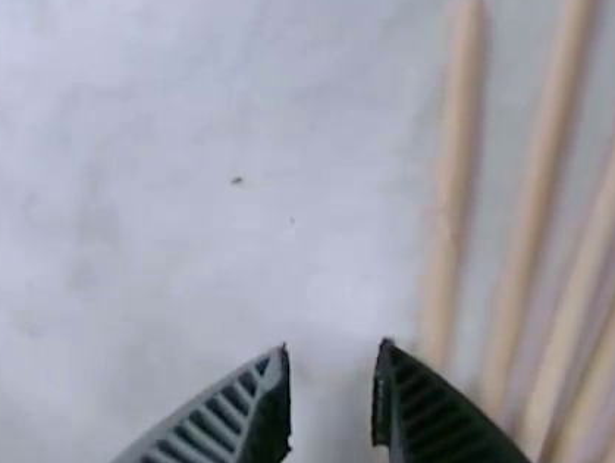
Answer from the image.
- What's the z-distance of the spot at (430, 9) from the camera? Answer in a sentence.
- Measured from the camera, the spot at (430, 9) is 113 millimeters away.
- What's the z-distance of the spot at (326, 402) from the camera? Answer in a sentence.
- Measured from the camera, the spot at (326, 402) is 136 millimeters away.
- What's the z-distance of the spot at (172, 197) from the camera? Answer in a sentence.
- Measured from the camera, the spot at (172, 197) is 131 millimeters away.
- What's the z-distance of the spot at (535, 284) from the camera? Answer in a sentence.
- Measured from the camera, the spot at (535, 284) is 122 millimeters away.
